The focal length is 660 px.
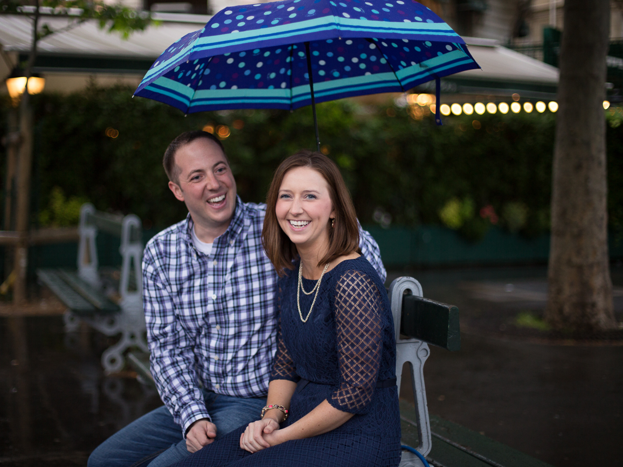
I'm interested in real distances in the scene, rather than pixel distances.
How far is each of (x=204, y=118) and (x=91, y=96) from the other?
74.5 inches

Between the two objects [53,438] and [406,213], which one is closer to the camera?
[53,438]

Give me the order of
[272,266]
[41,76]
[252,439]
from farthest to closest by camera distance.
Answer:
[41,76] → [272,266] → [252,439]

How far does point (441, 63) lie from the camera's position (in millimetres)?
2945

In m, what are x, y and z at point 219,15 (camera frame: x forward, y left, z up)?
(2.40, 0.34, 0.79)

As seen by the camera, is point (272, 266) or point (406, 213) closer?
point (272, 266)

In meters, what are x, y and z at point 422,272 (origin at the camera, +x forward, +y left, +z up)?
(12.12, -2.03, -0.71)

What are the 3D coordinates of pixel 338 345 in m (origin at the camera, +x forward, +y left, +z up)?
(2.27, -0.09, -0.38)

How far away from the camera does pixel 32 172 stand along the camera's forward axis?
10675mm

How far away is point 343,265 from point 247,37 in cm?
85

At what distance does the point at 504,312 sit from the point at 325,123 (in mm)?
4843

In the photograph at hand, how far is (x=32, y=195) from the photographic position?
1060cm

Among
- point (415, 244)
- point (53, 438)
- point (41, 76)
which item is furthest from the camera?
point (415, 244)

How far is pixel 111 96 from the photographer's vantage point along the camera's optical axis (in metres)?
10.7

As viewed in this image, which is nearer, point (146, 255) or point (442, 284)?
point (146, 255)

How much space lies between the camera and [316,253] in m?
2.46

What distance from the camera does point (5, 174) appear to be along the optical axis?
983 cm

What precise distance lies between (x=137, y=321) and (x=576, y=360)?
398cm

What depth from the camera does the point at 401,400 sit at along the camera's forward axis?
399 centimetres

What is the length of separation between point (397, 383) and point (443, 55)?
4.70 feet

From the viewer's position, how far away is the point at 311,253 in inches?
97.1

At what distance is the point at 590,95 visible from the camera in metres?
6.84

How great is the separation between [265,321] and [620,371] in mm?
4117
